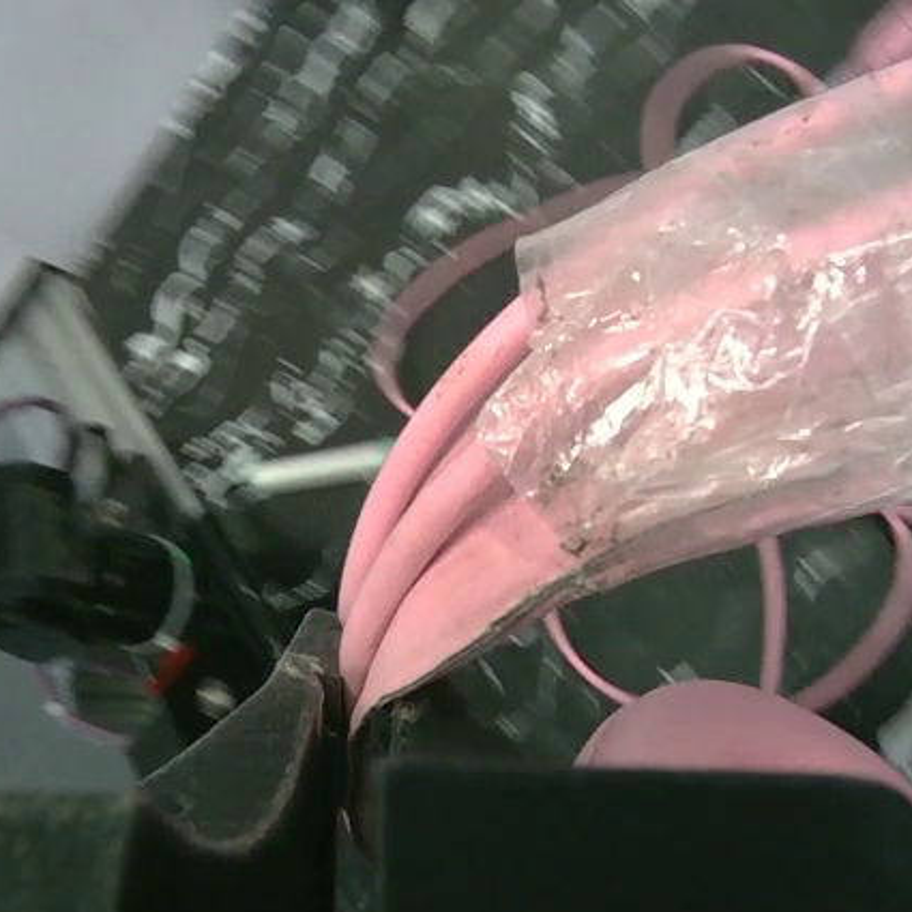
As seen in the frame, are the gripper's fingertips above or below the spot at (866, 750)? The gripper's fingertips appear above the spot at (866, 750) in the frame.
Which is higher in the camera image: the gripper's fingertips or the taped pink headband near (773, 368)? The taped pink headband near (773, 368) is higher in the camera image.
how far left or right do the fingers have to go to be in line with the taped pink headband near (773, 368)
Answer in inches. About 1.5 in right, I think.
